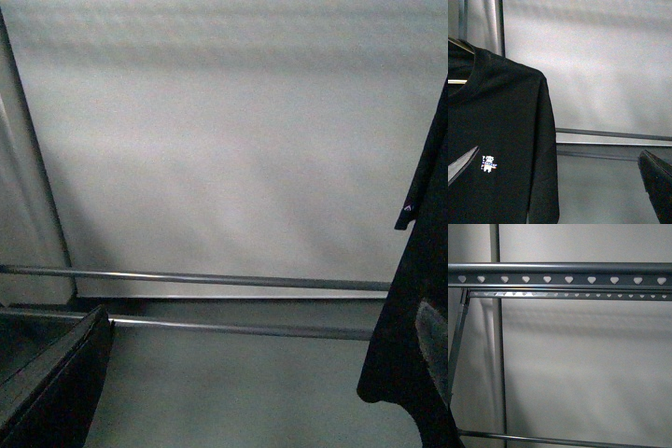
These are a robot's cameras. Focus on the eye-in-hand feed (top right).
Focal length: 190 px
forward gap from the fingertips along the gripper's axis to the T-shirt at (498, 121):
201 millimetres
lateral move to align with the T-shirt at (498, 121):
left 82 millimetres
